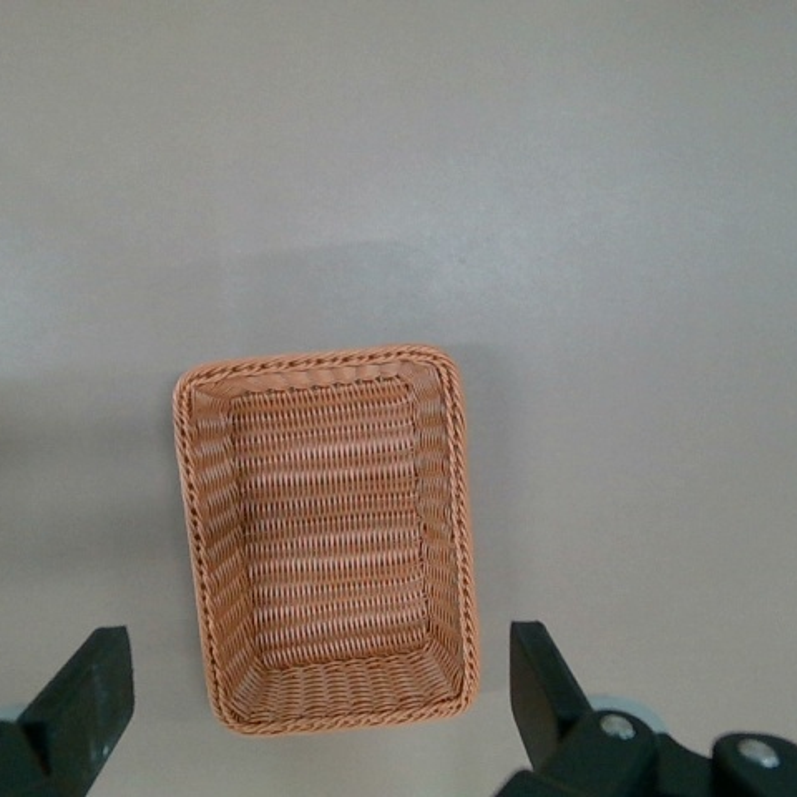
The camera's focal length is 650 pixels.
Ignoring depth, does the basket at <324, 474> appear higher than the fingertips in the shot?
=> yes
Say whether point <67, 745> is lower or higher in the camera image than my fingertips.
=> lower
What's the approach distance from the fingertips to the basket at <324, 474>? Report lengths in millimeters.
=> 440mm
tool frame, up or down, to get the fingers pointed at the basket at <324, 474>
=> down
